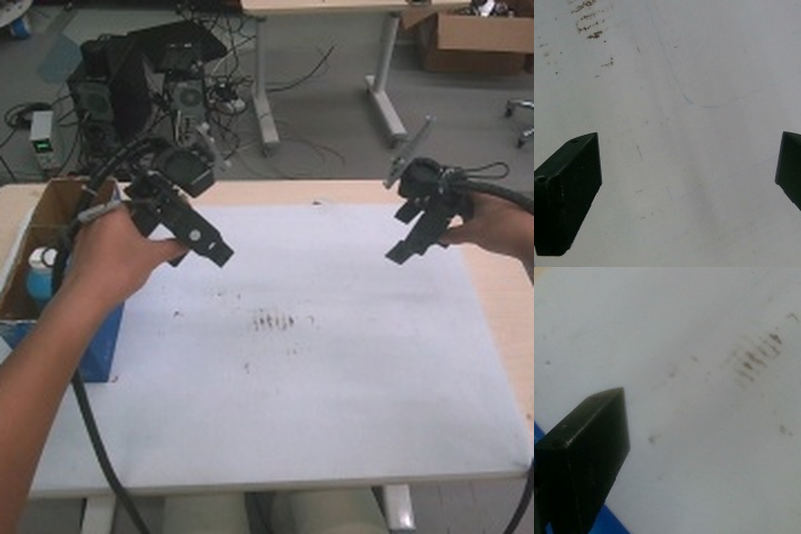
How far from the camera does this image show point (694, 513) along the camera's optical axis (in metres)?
0.312

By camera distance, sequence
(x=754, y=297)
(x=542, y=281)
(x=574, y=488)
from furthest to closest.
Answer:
(x=542, y=281), (x=754, y=297), (x=574, y=488)

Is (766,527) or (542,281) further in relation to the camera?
(542,281)

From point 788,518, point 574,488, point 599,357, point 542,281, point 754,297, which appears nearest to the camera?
point 574,488

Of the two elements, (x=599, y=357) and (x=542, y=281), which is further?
(x=542, y=281)

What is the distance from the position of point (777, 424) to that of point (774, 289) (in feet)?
0.521

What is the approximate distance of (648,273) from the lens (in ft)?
1.171

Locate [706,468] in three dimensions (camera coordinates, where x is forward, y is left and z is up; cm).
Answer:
(31.6, -4.3, -7.4)

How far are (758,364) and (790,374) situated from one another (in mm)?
38

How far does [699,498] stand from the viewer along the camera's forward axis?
31.3cm

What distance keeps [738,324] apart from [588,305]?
18.2 centimetres

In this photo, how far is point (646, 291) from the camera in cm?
35.4

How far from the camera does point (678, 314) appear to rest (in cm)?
34.3

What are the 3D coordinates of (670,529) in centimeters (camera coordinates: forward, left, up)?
(31.5, -0.4, -13.8)

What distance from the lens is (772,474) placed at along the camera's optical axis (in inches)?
11.89

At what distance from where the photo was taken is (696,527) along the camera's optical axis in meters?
0.310

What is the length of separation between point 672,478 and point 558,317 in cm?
23.5

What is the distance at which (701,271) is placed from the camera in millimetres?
345

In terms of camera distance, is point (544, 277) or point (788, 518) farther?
point (544, 277)

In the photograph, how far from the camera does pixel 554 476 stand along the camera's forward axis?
2.88 inches

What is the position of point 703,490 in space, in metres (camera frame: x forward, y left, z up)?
(0.313, -0.040, -0.097)

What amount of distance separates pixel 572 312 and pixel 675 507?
10.21 inches

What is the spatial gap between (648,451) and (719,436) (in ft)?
0.264
